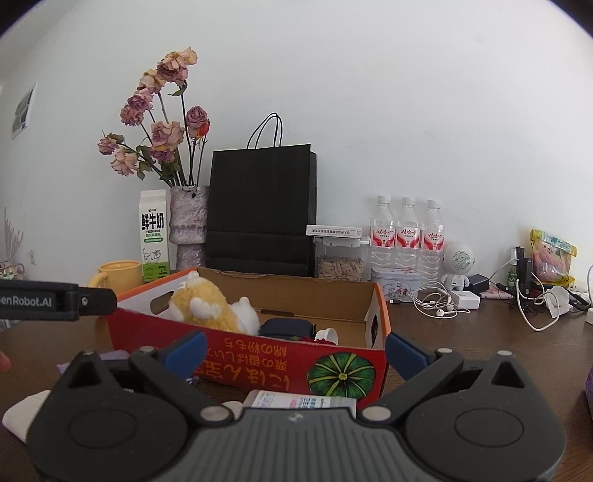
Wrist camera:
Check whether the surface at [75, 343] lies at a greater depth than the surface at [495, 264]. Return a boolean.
false
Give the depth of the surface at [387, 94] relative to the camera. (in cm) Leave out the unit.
59.1
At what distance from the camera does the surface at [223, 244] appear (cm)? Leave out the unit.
63.9
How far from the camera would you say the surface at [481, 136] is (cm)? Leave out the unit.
55.4
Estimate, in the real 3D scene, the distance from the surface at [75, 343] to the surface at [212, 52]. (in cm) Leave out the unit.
88.4
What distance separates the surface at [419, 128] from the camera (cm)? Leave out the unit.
59.2
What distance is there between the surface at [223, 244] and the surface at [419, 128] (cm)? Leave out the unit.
57.6
